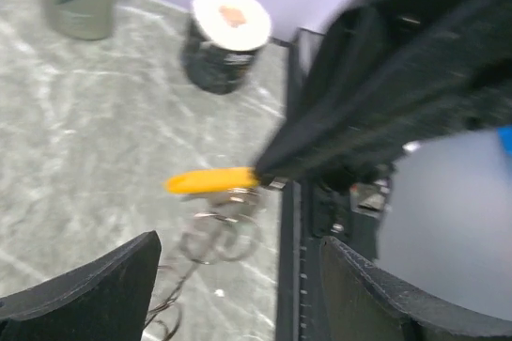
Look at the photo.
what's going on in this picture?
a blurry close-up of a black object with an orange-yellow tip above a pale marbled surface, with a couple of containers at the top and dark gripper fingers at the bottom.
In this wrist-cam shot, is the grey-green container at <77, 2> on the left or the right side of the fingers?
Left for the grey-green container at <77, 2>.
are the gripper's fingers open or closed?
open
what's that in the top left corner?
a grey-green container
